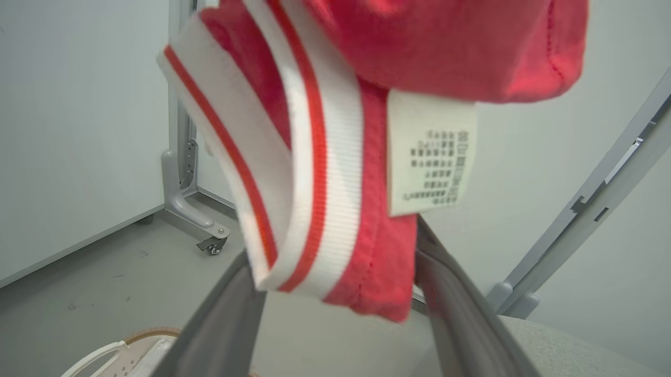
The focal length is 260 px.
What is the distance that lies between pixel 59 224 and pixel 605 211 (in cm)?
113.8

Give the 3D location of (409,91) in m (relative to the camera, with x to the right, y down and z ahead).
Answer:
(0.021, -0.027, 0.072)

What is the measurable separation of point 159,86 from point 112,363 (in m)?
0.544

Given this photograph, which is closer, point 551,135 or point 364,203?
point 364,203

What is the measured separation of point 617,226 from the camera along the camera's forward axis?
51.8cm

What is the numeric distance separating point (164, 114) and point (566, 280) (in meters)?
1.053

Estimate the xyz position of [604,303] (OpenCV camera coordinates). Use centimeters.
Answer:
(64.3, 27.7, 57.6)

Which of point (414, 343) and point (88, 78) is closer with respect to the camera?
point (88, 78)

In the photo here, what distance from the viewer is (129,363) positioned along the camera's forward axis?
379mm

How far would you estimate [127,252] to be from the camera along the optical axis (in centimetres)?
66.9

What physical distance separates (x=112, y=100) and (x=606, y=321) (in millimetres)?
1224

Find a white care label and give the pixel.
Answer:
[433,156]

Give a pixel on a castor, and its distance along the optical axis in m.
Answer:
(212, 246), 0.721 m

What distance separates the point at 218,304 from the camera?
0.209ft

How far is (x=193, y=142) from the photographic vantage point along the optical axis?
2.616 ft

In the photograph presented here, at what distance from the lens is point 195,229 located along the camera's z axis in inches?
31.48

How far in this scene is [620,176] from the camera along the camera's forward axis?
0.494 m

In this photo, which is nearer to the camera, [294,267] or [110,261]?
[294,267]

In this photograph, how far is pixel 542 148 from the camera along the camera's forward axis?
1.702ft
